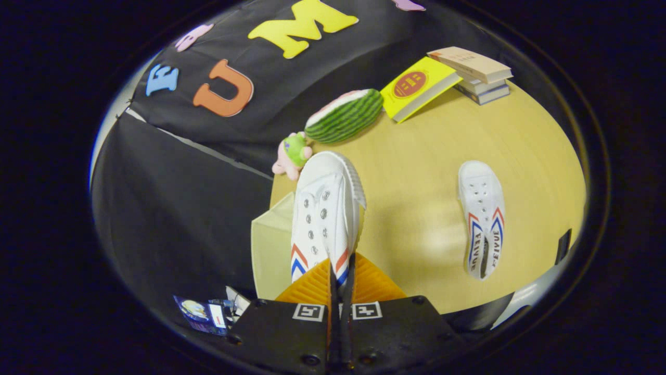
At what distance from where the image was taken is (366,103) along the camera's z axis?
1.413 ft

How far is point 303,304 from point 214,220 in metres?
0.982

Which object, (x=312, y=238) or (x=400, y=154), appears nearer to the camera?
(x=312, y=238)

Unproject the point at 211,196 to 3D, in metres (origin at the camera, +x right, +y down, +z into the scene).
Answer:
(-0.729, 0.048, 0.763)

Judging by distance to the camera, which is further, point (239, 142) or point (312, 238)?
point (239, 142)

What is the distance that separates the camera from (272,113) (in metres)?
0.673

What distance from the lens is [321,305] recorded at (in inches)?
2.58

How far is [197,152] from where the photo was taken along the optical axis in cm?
70.7

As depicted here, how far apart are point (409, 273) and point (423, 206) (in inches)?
6.40

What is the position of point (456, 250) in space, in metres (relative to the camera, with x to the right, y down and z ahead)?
(0.220, 0.131, 0.231)

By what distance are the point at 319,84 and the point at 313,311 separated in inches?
30.29

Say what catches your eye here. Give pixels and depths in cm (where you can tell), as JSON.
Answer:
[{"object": "bench", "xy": [426, 172], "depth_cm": 34.0}, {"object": "books", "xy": [476, 73]}, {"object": "shoe", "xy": [325, 208]}]

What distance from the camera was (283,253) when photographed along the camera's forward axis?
43.4cm

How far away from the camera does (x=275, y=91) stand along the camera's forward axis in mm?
567

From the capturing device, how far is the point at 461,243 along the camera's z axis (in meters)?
0.230

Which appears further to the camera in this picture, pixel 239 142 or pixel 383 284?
pixel 239 142

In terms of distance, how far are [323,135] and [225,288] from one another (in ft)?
3.618

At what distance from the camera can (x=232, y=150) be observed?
0.830m
